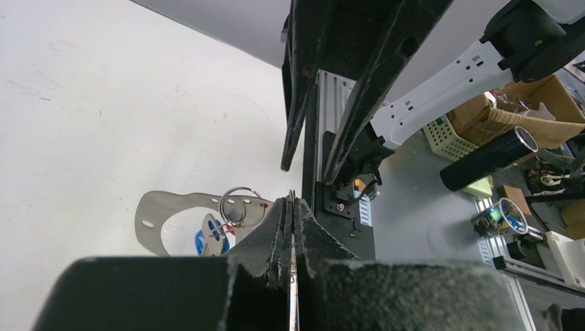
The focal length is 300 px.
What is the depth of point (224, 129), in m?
0.540
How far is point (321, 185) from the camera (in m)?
0.579
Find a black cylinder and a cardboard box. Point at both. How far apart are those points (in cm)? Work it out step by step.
Black cylinder: pixel (512, 145), depth ≈ 66.3 cm
Cardboard box: pixel (508, 189), depth ≈ 291.5 cm
Difference across the image ≈ 162.3 cm
Depth difference = 291.5 - 66.3 = 225.2 cm
Straight-line distance = sqrt(difference across the image^2 + depth difference^2) = sqrt(162.3^2 + 225.2^2) = 277.6 cm
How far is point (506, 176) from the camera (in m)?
3.140
